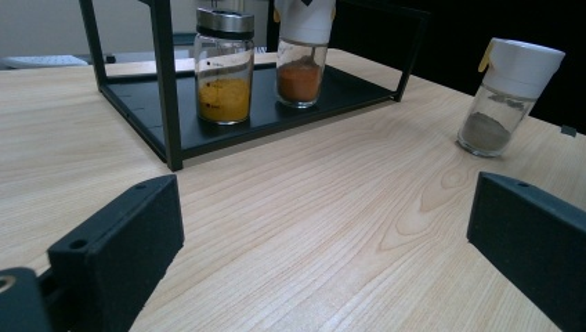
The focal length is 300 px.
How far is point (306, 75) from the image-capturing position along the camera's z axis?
1.471ft

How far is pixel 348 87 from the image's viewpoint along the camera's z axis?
0.602 m

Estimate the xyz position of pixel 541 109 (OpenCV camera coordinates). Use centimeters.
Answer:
(70.4, -16.1, 84.5)

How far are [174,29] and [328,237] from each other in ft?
5.363

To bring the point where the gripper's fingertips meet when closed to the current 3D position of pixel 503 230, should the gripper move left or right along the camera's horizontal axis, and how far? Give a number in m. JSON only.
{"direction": "right", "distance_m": 0.052}

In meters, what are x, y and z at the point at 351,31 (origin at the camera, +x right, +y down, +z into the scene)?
(0.248, -0.571, 1.263)

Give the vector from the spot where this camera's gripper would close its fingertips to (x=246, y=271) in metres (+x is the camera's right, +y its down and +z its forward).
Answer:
(-0.044, 0.071, 0.111)

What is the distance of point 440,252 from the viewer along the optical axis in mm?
272

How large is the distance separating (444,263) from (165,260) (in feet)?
0.829

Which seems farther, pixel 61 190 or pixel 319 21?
pixel 319 21

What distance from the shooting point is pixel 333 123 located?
474mm

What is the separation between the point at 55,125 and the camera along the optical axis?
0.353 meters

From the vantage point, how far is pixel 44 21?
124.9 centimetres

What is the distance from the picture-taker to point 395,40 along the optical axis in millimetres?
1100

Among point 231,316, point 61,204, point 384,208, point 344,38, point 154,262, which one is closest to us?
point 154,262

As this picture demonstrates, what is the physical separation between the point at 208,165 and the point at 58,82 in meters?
0.311

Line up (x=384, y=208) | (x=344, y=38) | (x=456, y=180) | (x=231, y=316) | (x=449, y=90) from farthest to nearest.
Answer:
(x=344, y=38), (x=449, y=90), (x=456, y=180), (x=384, y=208), (x=231, y=316)

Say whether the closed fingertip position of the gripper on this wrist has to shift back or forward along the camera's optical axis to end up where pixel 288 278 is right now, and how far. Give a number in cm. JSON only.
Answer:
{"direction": "forward", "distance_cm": 11.1}

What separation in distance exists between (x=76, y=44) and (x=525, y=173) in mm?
1711

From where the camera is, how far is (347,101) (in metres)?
0.534

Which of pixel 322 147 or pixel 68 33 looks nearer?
pixel 322 147

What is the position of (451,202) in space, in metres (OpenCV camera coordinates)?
(0.180, 0.041, 0.340)

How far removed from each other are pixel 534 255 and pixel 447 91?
2.526ft

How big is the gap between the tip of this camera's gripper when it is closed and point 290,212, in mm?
177

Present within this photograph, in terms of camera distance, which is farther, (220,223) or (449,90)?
(449,90)

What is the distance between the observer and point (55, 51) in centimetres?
132.8

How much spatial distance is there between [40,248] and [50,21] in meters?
1.503
